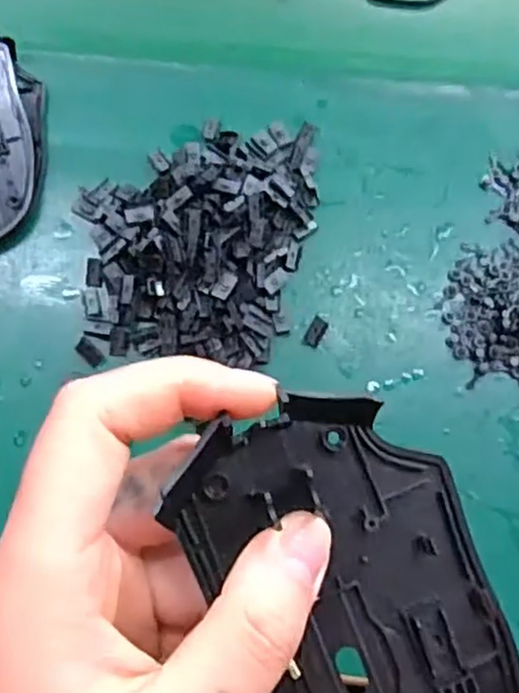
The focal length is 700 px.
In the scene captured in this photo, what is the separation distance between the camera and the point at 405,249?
35.8 cm

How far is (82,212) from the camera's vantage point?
350 mm

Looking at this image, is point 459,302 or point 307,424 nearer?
point 307,424

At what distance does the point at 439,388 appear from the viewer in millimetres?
343

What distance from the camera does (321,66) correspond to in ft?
1.263

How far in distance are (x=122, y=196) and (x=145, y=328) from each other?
6.9 centimetres

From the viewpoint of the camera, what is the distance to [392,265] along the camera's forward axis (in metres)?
0.357

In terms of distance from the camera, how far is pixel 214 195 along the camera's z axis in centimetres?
34.0

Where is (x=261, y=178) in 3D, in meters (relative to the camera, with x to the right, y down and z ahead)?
(0.001, -0.084, 0.353)

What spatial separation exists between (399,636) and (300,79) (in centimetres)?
30.3

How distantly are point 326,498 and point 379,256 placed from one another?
0.210 metres

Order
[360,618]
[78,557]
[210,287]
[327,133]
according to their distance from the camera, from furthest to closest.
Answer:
[327,133] → [210,287] → [360,618] → [78,557]

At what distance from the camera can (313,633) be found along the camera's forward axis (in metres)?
0.165

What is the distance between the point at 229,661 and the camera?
142mm

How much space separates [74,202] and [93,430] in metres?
0.233

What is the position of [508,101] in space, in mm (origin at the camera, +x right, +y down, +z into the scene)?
(132, -130, 377)

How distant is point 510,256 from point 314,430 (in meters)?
0.226

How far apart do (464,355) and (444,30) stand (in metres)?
0.188

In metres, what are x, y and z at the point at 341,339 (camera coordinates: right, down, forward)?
(0.040, -0.004, 0.346)

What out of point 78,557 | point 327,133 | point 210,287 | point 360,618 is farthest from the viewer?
point 327,133

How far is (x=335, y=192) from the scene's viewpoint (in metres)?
0.360

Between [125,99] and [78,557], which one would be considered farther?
[125,99]

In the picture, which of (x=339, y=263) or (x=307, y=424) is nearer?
(x=307, y=424)
